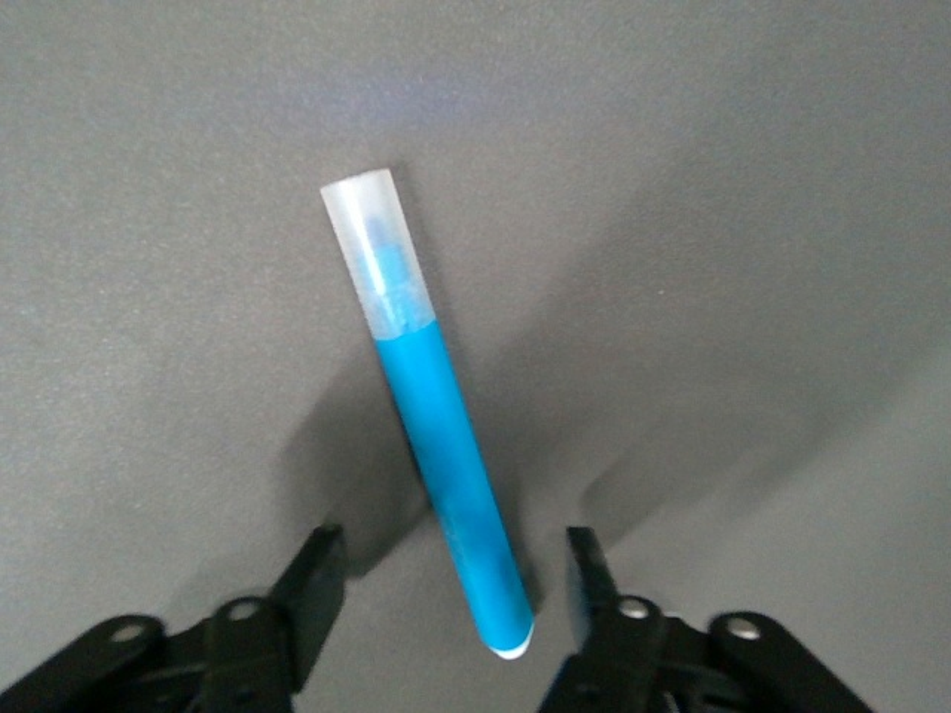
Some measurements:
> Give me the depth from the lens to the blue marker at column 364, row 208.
124 mm.
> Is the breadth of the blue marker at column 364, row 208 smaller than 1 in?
Yes.
